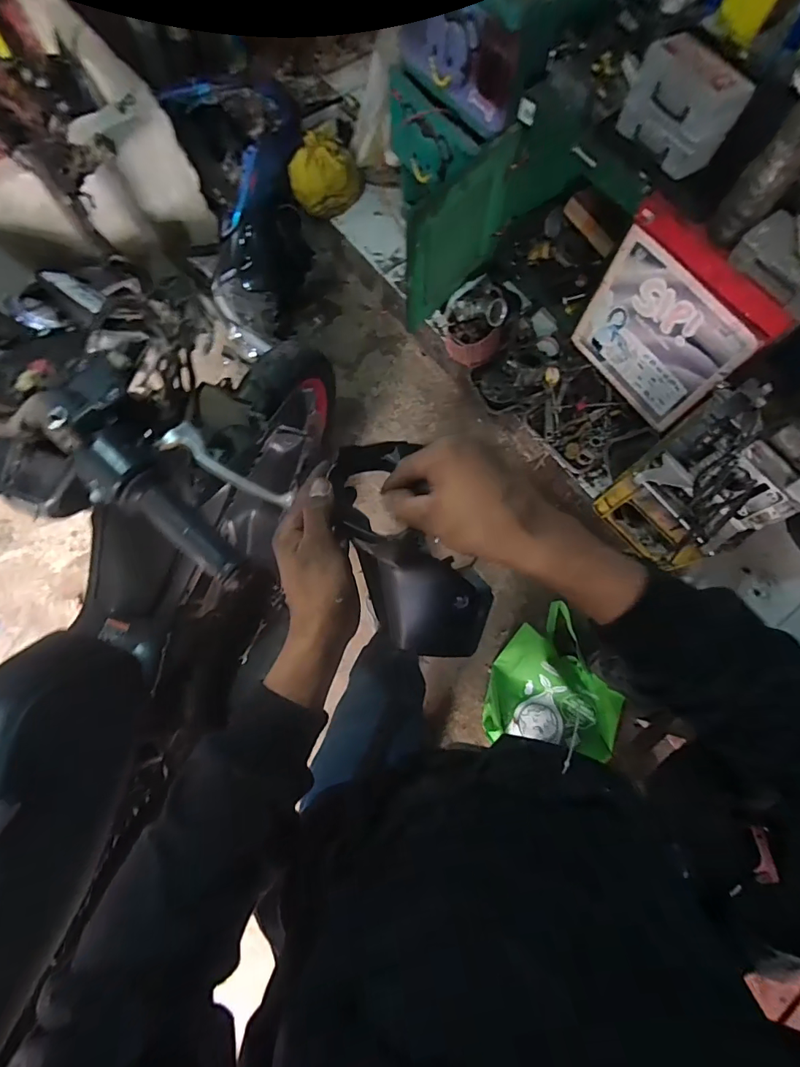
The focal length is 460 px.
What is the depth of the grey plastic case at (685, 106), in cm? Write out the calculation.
Opposite edges: (716, 53), (647, 152)
Actual size ~ 23.2 cm
Size in pixels = sqrt((716 - 647)**2 + (152 - 53)**2) = 121 px
Distance = focal length * actual size / size in pixels = 460 * 23.2 / 121 = 88.2 cm
